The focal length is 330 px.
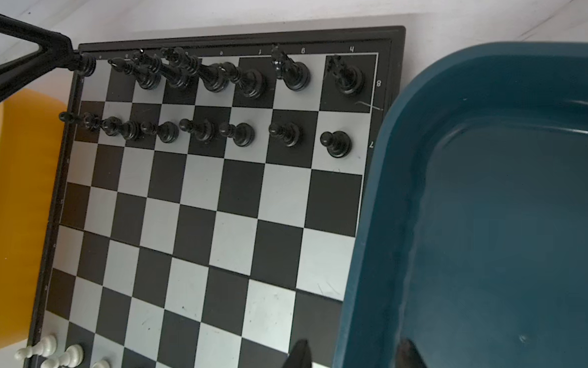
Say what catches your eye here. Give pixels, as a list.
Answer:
- blue tray (401, 174)

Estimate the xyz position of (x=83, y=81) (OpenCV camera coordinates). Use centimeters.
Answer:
(-19.2, -9.1, 34.6)

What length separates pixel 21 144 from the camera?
0.33 m

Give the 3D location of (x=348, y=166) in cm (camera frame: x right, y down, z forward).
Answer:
(3.5, -1.1, 20.3)

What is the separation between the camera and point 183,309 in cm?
26.2

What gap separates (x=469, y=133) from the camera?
0.590 feet

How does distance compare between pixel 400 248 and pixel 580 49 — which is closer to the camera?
pixel 580 49

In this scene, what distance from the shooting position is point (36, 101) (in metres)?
0.34

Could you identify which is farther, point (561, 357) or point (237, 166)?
point (237, 166)

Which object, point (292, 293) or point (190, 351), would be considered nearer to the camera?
point (292, 293)

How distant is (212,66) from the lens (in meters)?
0.25

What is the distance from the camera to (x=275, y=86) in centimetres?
23.5

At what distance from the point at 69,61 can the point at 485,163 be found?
0.31 m

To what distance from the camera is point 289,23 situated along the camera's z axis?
0.26m

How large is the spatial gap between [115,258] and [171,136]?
108mm

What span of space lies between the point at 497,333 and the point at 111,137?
324mm

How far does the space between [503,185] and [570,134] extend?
0.04 meters

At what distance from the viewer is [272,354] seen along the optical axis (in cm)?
22.1
